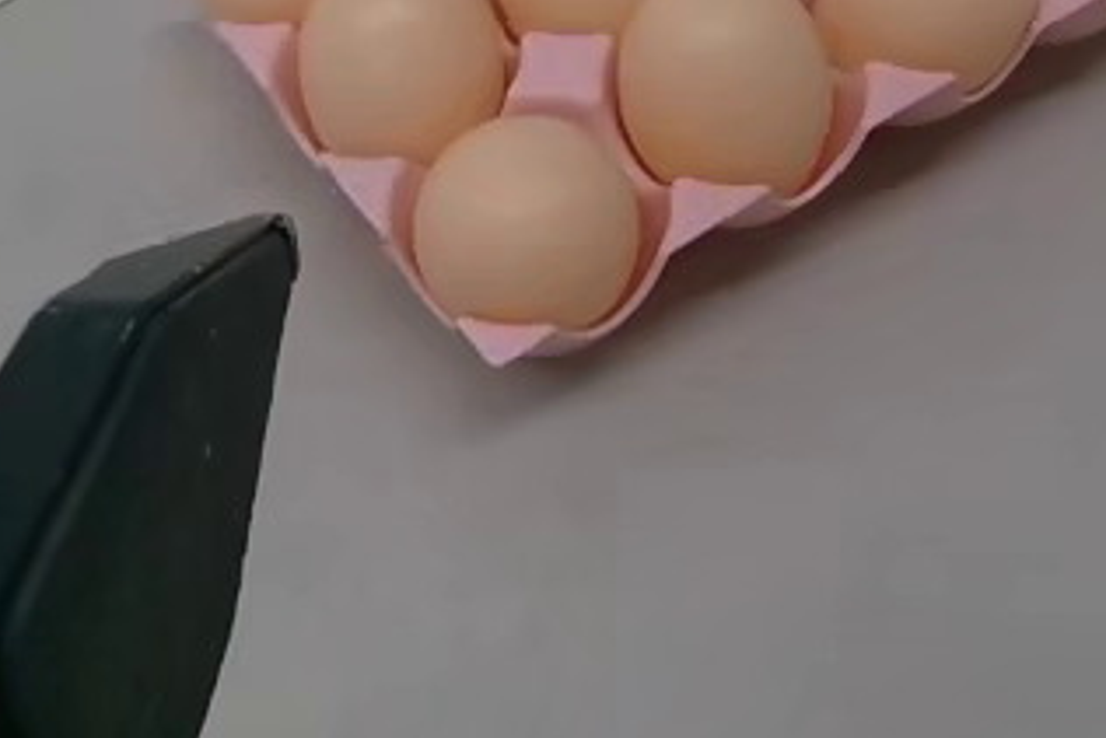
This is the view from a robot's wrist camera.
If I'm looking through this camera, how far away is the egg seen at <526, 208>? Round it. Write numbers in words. Nine inches
